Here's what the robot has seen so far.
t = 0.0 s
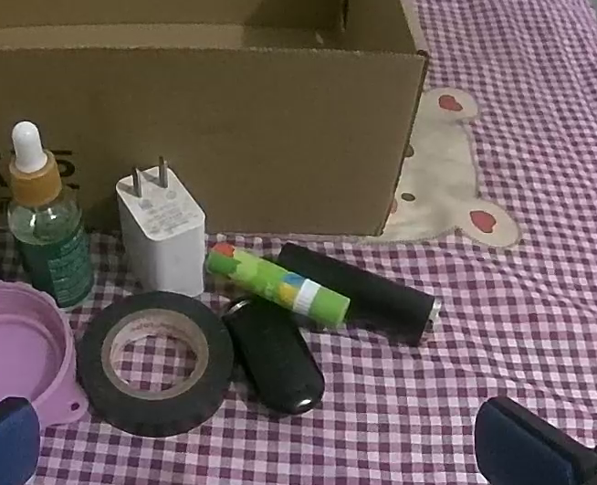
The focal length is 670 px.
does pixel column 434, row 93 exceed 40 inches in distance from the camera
no
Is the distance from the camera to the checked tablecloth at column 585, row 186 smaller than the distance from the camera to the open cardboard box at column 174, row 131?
no
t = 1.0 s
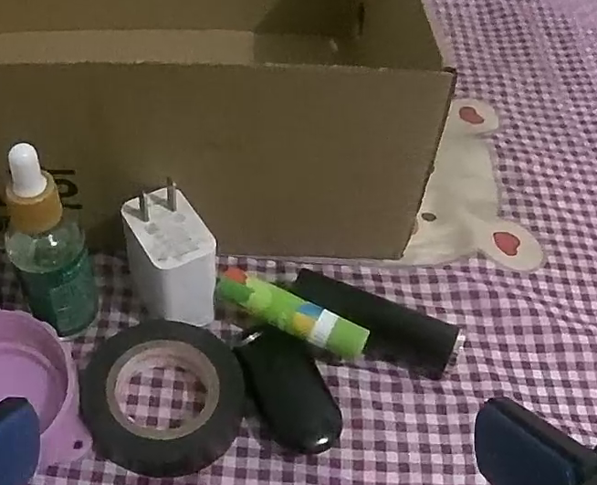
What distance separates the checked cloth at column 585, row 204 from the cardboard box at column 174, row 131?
Measured in 3D, the distance from the checked cloth at column 585, row 204 to the cardboard box at column 174, row 131 is 9.3 inches.
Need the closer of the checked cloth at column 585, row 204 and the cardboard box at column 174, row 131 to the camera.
Out of the checked cloth at column 585, row 204 and the cardboard box at column 174, row 131, closest to the camera is the cardboard box.
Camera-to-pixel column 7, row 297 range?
The camera is separated from pixel column 7, row 297 by 11.2 inches.
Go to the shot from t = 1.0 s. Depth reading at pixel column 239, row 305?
The range from the camera to pixel column 239, row 305 is 10.8 inches.
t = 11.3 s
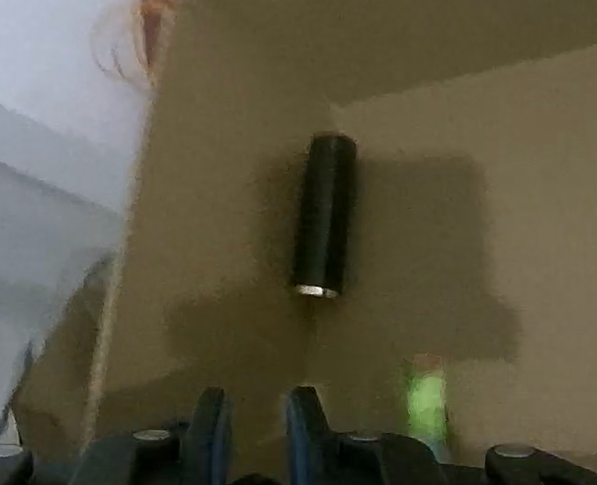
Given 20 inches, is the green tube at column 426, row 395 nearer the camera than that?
yes
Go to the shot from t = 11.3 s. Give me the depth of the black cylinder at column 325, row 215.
The photo places the black cylinder at column 325, row 215 at a depth of 12.0 inches.
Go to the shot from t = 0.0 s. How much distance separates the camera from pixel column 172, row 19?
Pixel column 172, row 19 is at a depth of 17.9 inches.
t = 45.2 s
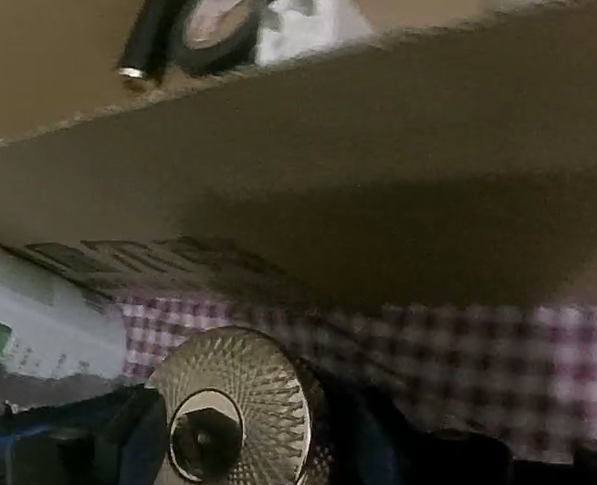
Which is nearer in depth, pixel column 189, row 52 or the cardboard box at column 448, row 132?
Of pixel column 189, row 52 and the cardboard box at column 448, row 132, the camera is closer to the cardboard box at column 448, row 132.
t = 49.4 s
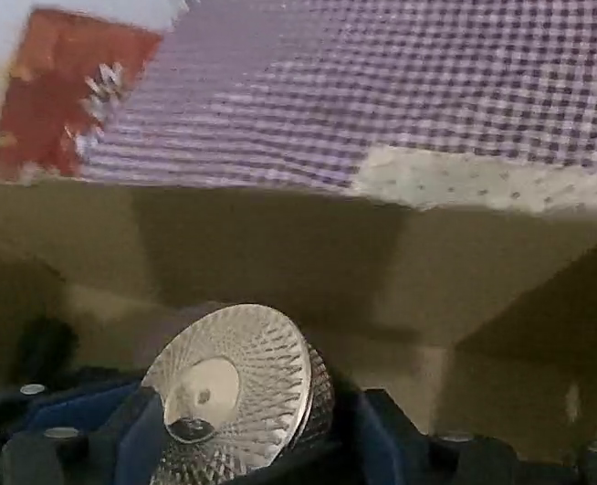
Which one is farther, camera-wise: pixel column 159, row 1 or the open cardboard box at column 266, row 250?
Given pixel column 159, row 1 and the open cardboard box at column 266, row 250, the farther one from the lens is pixel column 159, row 1.
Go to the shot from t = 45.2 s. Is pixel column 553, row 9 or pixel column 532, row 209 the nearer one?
Of pixel column 532, row 209 and pixel column 553, row 9, the one nearer the lens is pixel column 553, row 9.
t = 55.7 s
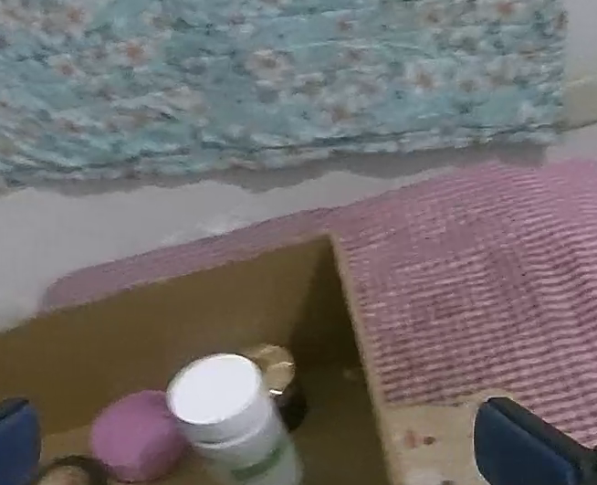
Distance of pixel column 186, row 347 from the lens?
Along the camera's viewing axis, pixel column 186, row 347 is 18.1 inches out.
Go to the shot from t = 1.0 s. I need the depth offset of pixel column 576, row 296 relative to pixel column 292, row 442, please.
Along the optical axis, pixel column 576, row 296 is offset behind pixel column 292, row 442 by 2.9 inches.
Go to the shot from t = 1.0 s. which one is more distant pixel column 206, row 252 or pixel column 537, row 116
Of pixel column 206, row 252 and pixel column 537, row 116, the camera is farther from pixel column 537, row 116.
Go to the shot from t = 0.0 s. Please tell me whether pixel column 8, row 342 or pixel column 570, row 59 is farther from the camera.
For pixel column 8, row 342 versus pixel column 570, row 59, the deeper object is pixel column 570, row 59.
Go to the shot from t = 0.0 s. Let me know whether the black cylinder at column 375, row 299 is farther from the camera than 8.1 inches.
yes
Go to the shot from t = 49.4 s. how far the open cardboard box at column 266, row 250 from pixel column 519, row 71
The open cardboard box at column 266, row 250 and pixel column 519, row 71 are 6.4 inches apart.
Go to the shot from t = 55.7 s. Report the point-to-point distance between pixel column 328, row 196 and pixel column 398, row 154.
Straight-line distance, pixel column 328, row 196 to pixel column 398, row 154: 5.5 inches.
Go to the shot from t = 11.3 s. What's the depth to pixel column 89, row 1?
Measured from the camera, pixel column 89, row 1 is 31.4 inches away.
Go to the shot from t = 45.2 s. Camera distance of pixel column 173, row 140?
From the lens, pixel column 173, row 140 is about 4.8 inches away.
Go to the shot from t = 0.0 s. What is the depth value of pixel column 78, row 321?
The camera is separated from pixel column 78, row 321 by 11.4 inches.
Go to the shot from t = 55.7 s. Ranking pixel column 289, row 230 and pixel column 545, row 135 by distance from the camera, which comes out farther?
Looking at pixel column 289, row 230 and pixel column 545, row 135, the one further back is pixel column 545, row 135.
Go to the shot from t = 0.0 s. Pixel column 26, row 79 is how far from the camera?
The distance from the camera to pixel column 26, row 79 is 10.1 inches.
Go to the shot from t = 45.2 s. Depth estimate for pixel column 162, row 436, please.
Seen from the camera, pixel column 162, row 436 lies at a depth of 4.8 inches.
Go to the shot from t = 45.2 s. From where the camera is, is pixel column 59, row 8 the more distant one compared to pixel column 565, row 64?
yes
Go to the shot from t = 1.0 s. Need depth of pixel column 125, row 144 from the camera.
Pixel column 125, row 144 is at a depth of 10.3 inches.
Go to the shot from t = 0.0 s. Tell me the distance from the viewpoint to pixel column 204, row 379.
In camera coordinates, pixel column 204, row 379 has a depth of 10.4 inches.
